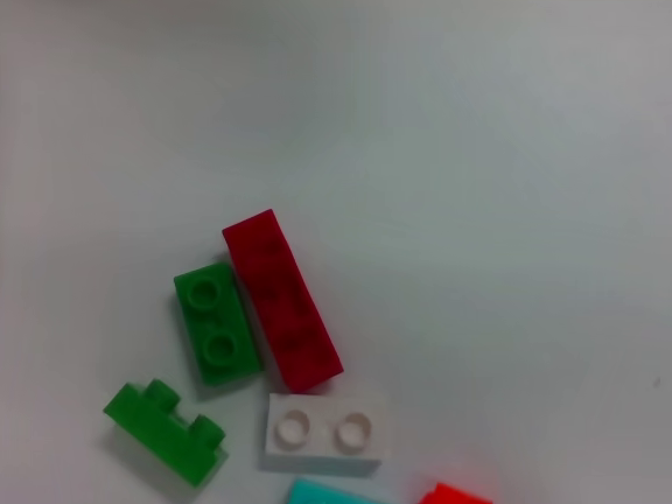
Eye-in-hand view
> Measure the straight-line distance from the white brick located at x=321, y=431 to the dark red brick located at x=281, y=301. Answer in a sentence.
The actual distance between the white brick located at x=321, y=431 and the dark red brick located at x=281, y=301 is close to 0.035 m.
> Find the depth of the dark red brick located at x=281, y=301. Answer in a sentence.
The distance from the camera to the dark red brick located at x=281, y=301 is 0.188 m.
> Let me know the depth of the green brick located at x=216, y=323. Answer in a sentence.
In this image, the depth of the green brick located at x=216, y=323 is roughly 0.185 m.
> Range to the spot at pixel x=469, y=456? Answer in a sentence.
Relative to the camera, the spot at pixel x=469, y=456 sits at a depth of 0.186 m.
